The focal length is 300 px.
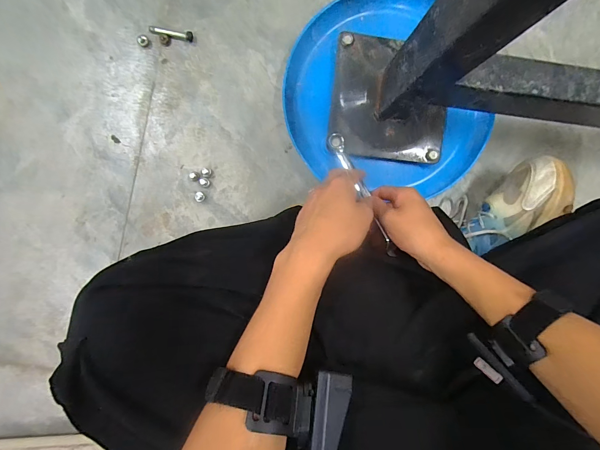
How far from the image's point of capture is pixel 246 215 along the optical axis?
0.443 meters

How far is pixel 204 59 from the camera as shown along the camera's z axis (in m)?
0.430

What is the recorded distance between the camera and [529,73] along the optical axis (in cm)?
32.0

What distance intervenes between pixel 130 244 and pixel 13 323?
20.7 centimetres

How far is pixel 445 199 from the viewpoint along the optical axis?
1.499ft

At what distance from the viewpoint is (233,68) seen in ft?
1.422

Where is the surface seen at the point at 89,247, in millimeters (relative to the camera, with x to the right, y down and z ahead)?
(-304, 32, 435)

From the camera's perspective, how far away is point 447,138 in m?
0.444

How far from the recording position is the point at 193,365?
0.767 ft

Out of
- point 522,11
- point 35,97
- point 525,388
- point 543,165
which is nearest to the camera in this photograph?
point 522,11

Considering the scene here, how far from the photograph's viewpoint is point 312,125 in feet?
1.440

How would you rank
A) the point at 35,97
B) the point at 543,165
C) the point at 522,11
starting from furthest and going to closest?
1. the point at 35,97
2. the point at 543,165
3. the point at 522,11

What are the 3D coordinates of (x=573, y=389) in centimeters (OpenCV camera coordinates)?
(19.5, 11.7, 21.5)

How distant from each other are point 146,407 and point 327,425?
0.435 ft

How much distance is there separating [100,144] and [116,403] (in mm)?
357

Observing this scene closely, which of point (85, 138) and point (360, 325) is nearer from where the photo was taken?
point (360, 325)

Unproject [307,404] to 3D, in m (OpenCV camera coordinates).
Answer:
(0.005, 0.134, 0.225)

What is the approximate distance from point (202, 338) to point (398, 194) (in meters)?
0.259

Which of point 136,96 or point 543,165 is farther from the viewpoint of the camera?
point 136,96

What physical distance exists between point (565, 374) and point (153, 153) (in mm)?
503

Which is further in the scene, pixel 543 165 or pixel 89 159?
pixel 89 159

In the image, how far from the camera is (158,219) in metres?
0.437

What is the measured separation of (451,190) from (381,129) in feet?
0.490
